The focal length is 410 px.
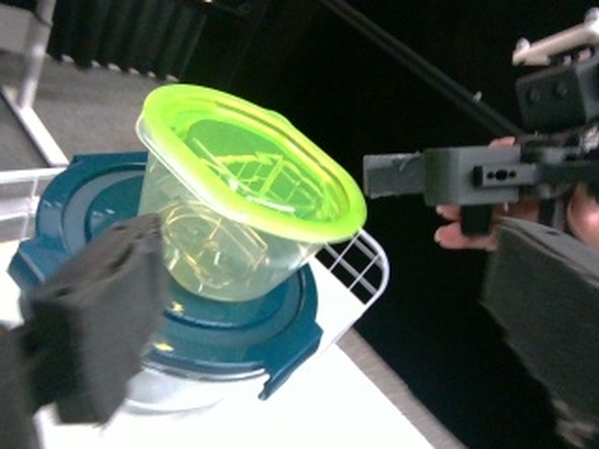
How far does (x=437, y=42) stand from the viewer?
110.4cm

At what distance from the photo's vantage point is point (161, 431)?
37.9 centimetres

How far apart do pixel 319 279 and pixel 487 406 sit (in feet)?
3.50

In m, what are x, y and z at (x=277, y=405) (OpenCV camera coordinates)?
(-0.026, 0.219, 0.490)

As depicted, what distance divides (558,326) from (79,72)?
241.2cm

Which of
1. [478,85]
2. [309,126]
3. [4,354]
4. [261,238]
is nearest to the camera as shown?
[4,354]

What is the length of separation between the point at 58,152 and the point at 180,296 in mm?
1566

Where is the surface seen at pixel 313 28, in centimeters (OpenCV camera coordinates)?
(4.5, -64.4, 133.5)

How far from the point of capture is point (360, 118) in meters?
1.25

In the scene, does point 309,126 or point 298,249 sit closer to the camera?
point 298,249

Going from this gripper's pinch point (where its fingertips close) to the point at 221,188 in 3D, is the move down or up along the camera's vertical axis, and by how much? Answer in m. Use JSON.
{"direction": "up", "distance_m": 0.020}

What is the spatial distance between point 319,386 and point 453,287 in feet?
2.46

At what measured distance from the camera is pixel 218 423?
16.31 inches

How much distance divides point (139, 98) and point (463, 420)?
206.3 cm

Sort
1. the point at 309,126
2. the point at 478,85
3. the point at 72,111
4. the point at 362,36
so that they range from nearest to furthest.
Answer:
the point at 478,85 < the point at 362,36 < the point at 309,126 < the point at 72,111

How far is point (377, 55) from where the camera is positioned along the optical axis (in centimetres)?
120.1

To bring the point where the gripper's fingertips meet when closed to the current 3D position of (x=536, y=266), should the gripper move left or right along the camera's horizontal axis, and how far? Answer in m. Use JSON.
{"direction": "right", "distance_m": 0.039}

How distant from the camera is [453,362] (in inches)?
47.62

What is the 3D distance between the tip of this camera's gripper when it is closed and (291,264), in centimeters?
6.1

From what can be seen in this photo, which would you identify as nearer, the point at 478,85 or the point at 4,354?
the point at 4,354

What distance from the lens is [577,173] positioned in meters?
0.18

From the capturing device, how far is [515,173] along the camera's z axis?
181 millimetres

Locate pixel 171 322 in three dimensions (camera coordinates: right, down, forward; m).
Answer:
(-0.054, 0.041, 0.170)

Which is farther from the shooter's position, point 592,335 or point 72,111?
point 72,111

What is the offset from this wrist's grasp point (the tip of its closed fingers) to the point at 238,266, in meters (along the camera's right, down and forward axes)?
(-0.032, 0.010, 0.052)

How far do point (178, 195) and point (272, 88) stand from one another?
55.48 inches

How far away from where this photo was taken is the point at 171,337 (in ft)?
0.54
